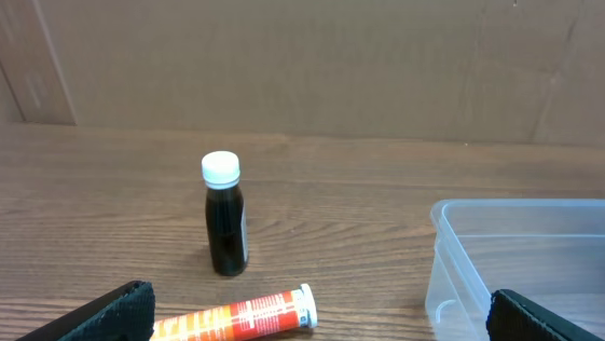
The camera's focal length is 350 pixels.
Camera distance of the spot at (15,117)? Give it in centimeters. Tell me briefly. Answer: The spot at (15,117) is at a depth of 64.1 cm.
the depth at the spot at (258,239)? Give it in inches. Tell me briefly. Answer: Relative to the camera, the spot at (258,239) sits at a depth of 14.8 in.
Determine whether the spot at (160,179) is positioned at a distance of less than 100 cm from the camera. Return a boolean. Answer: true
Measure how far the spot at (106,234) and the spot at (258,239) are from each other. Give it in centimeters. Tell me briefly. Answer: Measured point to point, the spot at (106,234) and the spot at (258,239) are 16.1 cm apart.
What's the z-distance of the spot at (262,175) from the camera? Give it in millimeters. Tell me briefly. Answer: The distance between the lens and the spot at (262,175) is 496 mm.
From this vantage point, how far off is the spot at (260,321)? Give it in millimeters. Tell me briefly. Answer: The camera is separated from the spot at (260,321) by 256 mm.
